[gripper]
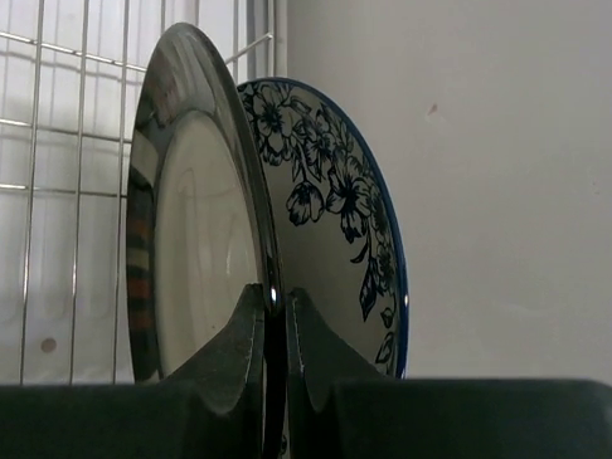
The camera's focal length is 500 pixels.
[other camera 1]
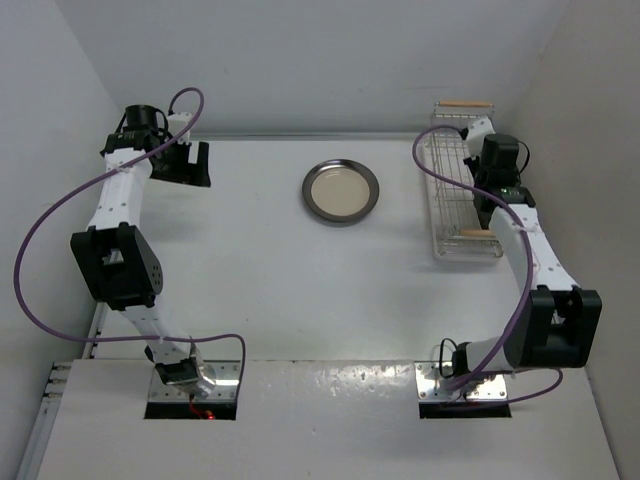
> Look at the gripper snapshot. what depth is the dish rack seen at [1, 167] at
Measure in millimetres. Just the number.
299
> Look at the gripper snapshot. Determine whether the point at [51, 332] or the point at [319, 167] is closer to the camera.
point at [319, 167]
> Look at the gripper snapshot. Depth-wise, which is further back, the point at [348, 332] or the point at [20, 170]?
point at [20, 170]
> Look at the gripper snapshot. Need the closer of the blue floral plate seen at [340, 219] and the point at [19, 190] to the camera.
blue floral plate seen at [340, 219]
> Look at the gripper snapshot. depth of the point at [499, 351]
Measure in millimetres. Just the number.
319
